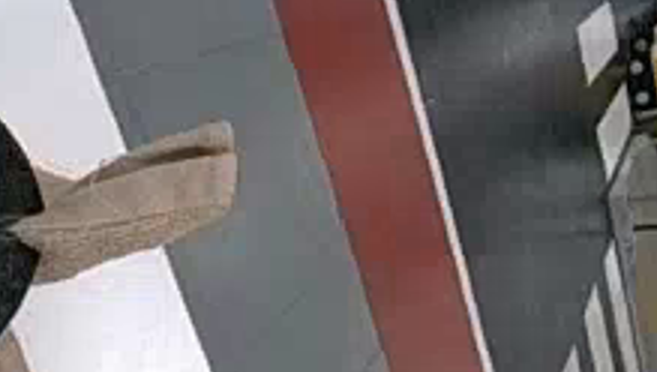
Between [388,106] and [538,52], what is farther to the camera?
[538,52]

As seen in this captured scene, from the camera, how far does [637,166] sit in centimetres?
743.0

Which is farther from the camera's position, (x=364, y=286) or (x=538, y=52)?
(x=538, y=52)

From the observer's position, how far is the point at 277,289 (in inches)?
78.85

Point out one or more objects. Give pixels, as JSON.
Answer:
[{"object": "towel", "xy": [142, 190]}]

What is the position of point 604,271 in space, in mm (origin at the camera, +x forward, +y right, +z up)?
(5935, 2398, -762)

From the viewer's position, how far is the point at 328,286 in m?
2.245

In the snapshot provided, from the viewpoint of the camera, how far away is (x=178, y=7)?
181.9 cm

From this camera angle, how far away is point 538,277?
4.290 meters

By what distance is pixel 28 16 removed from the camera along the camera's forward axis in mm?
479

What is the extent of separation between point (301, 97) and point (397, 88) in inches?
30.53

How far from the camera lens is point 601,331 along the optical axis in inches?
217.19

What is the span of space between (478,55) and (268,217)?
2313 millimetres

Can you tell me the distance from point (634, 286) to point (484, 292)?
3.911m

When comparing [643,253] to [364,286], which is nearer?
[364,286]

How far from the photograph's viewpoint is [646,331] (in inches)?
270.34

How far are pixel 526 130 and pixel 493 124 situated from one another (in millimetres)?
657

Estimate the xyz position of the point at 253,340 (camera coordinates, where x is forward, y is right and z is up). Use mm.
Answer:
(1863, -221, -452)
